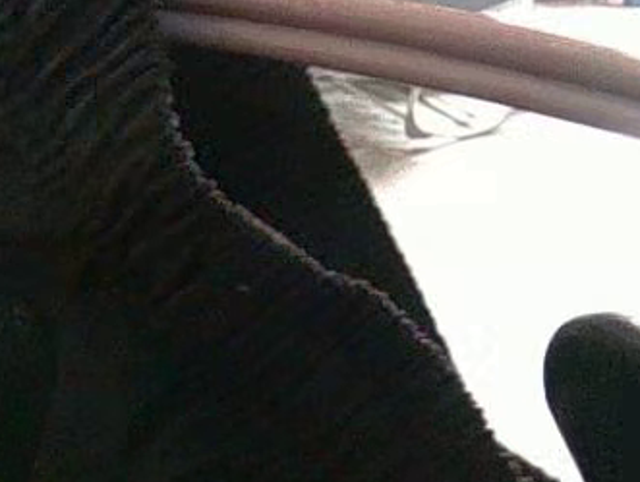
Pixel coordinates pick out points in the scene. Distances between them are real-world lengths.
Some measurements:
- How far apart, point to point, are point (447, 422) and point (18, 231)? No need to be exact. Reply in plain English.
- About 5 centimeters apart.
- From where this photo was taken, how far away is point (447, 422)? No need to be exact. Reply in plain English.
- Around 9 centimeters.
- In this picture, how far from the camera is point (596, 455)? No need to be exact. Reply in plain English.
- Maybe 9 centimeters.
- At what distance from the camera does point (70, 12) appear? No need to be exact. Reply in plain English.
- The camera is 9 centimeters from point (70, 12).
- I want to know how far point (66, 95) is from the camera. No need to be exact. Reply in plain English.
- I'd say 9 centimeters.
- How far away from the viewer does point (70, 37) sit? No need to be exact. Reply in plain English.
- Around 9 centimeters.
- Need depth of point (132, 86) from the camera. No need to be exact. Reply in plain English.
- About 8 centimeters.
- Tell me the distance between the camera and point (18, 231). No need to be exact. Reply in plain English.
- 9 centimeters.
